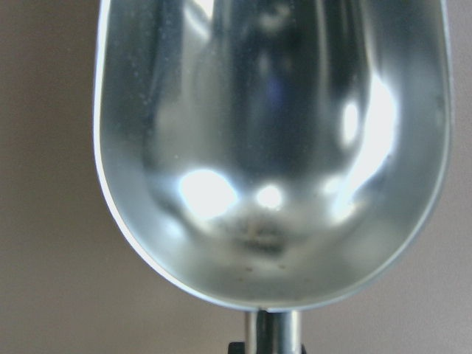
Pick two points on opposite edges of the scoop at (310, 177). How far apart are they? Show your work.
Actual size ≈ 13.2 cm
Endpoints: (99, 177), (443, 177)
Size in the image = 443 - 99 = 344 px
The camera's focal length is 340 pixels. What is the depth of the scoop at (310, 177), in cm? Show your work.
Distance from the camera = focal length × actual size / size in the image = 340 × 13.2 / 344 = 13.0 cm
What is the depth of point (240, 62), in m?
0.134
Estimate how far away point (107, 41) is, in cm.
12.0
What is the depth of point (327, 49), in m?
0.134
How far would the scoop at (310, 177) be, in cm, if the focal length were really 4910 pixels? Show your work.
Distance from the camera = focal length × actual size / size in the image = 4910 × 13.2 / 344 = 188.4 cm
